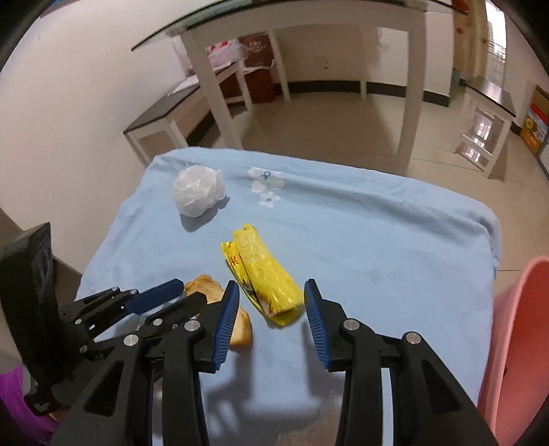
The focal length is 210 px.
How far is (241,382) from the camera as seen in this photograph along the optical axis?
0.14 metres

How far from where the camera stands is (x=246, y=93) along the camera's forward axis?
1.32 metres

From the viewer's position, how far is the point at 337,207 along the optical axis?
204 mm

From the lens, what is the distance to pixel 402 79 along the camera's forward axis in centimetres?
108.0

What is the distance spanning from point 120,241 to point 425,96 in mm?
2049

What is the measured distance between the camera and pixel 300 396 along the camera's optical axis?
12.2 centimetres

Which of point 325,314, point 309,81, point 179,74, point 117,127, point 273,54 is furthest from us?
point 309,81

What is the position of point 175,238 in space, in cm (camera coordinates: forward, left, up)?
(23.6, 11.8, -0.7)

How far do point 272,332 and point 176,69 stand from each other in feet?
4.95

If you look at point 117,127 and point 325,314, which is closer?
point 325,314

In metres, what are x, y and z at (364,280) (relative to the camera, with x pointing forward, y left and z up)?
(0.161, -0.077, -0.039)

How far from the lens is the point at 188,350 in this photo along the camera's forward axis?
0.06 meters

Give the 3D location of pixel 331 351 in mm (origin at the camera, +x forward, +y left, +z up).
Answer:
(67, -22, -44)

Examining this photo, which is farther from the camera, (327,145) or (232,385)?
(327,145)

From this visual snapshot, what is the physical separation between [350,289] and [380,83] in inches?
69.22

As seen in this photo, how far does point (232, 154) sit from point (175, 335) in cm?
25.0

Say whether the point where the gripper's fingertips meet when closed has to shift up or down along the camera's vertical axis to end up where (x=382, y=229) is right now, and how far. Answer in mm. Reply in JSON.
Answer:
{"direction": "up", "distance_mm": 40}

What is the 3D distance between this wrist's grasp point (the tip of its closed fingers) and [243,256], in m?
0.06

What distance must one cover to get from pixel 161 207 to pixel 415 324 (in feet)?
1.07

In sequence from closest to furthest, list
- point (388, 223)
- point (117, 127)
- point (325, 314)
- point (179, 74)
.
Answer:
1. point (325, 314)
2. point (388, 223)
3. point (117, 127)
4. point (179, 74)

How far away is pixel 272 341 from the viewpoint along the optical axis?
0.499ft

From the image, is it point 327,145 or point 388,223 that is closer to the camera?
point 388,223

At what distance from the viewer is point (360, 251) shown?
0.18 meters

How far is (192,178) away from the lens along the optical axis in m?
0.21

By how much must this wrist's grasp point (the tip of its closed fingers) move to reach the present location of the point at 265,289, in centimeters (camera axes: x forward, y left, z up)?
(2.3, 0.7, -0.6)

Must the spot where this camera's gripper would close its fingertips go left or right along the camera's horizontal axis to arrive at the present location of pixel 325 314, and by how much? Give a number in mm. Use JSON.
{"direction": "right", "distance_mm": 22}

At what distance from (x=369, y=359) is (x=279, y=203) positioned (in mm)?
188
